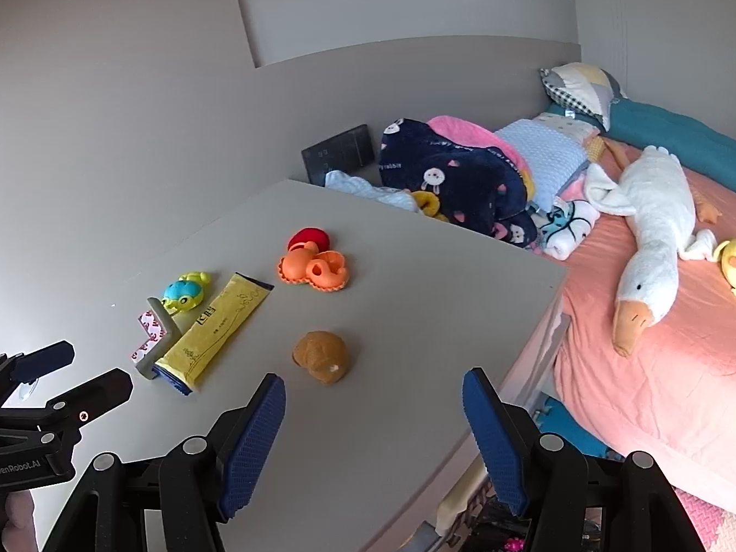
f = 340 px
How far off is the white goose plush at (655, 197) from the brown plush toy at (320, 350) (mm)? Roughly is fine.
918 mm
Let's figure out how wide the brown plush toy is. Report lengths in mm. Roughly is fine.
44 mm
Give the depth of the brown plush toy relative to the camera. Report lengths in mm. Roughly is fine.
240 mm
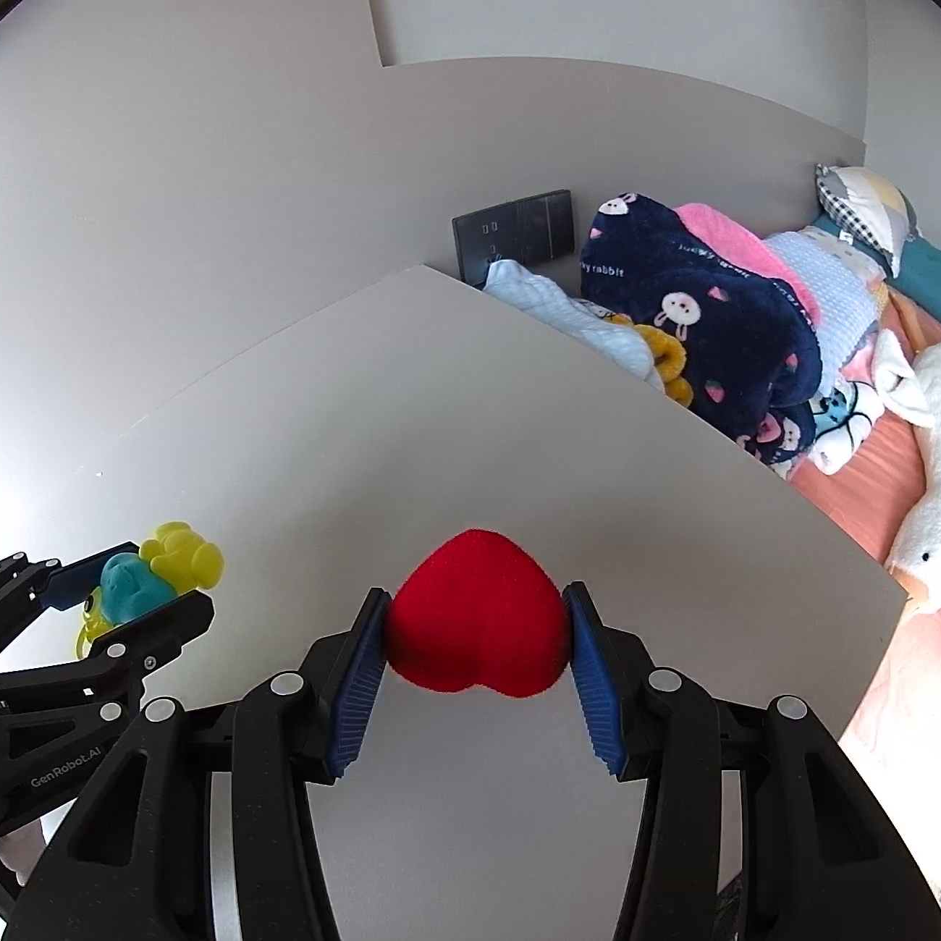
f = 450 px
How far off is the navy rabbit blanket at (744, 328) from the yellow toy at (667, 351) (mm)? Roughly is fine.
83 mm
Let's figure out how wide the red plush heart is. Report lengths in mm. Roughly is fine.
44 mm
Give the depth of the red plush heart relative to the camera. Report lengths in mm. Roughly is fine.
104 mm
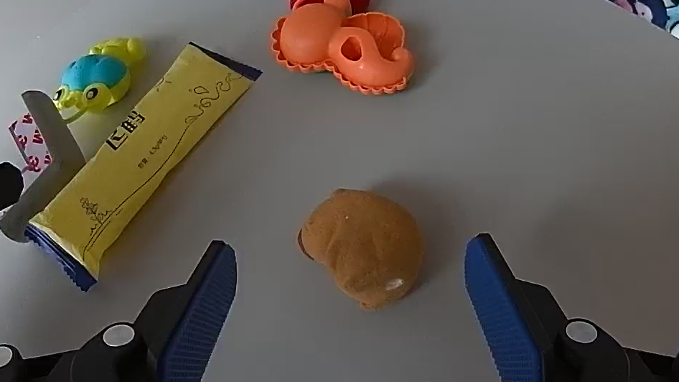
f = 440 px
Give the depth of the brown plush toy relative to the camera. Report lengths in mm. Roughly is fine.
144 mm
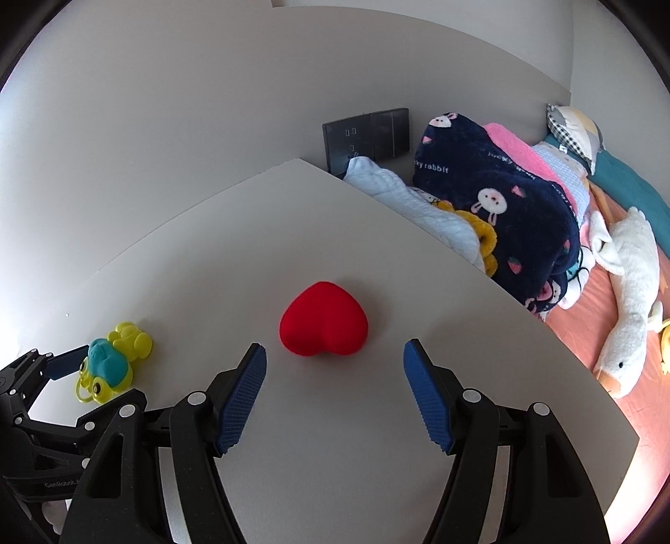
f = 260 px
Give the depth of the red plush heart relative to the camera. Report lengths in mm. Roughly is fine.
133 mm
